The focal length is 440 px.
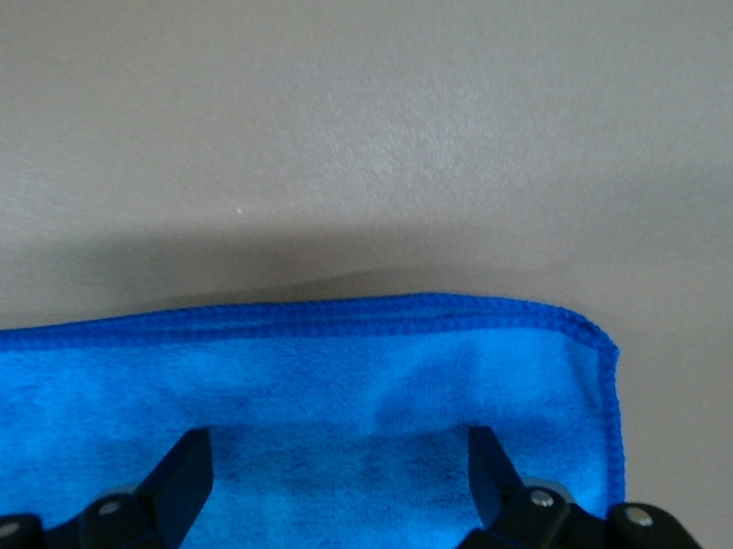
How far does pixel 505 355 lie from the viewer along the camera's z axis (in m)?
0.151

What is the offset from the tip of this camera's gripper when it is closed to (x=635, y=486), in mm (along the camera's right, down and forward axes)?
(112, 20, 3)

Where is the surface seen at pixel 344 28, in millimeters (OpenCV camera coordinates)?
(-8, -78, 138)

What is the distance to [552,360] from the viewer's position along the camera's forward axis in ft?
0.502

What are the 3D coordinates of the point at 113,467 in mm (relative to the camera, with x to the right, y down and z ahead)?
(-89, 66, 153)

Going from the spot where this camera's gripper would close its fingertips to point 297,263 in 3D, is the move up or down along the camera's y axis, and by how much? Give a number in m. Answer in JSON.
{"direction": "up", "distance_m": 0.064}

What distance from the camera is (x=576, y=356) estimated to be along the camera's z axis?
15.3cm

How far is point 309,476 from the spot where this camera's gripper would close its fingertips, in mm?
17

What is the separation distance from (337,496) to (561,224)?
0.123 m

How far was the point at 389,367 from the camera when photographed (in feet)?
0.495

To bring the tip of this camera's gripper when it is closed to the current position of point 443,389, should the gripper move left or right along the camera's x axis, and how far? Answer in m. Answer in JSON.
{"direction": "right", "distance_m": 0.036}

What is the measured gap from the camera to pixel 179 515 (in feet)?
0.407

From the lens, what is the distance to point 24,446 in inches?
5.95

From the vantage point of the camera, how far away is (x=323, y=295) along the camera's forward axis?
0.152 meters

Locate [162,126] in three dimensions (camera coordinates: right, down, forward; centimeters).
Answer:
(-6.6, -4.8, 14.0)

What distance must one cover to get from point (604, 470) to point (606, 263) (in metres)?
0.072

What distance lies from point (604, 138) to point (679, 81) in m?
0.031

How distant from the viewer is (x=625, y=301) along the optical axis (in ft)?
0.511

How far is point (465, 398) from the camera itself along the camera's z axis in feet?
0.500

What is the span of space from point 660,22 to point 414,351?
0.440ft

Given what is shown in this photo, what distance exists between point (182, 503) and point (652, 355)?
0.164m

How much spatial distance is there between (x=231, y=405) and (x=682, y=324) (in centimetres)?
16.2
